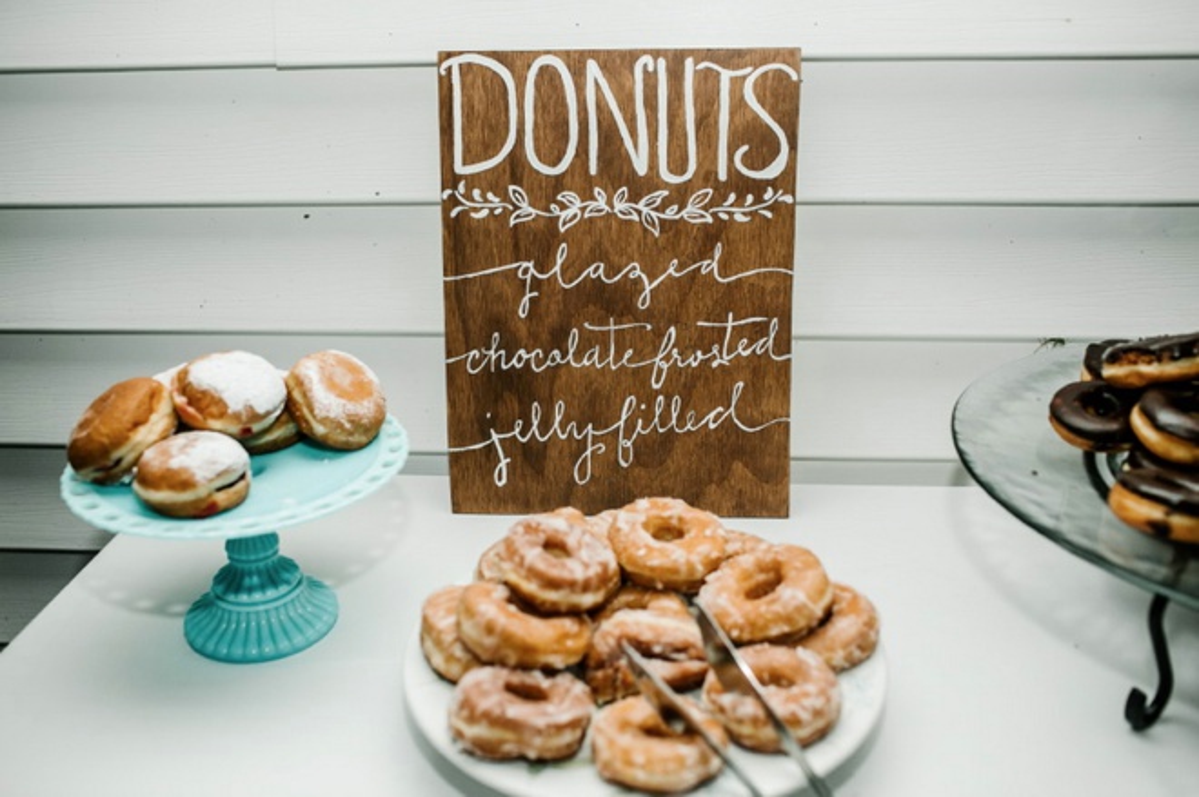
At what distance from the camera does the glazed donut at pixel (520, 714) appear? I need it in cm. 99.1
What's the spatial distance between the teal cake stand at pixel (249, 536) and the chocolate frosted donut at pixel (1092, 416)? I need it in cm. 60.9
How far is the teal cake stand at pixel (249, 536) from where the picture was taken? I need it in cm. 117.0
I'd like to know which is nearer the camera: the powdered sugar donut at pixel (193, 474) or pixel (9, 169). powdered sugar donut at pixel (193, 474)
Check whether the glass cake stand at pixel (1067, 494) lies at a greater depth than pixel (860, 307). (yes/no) No.
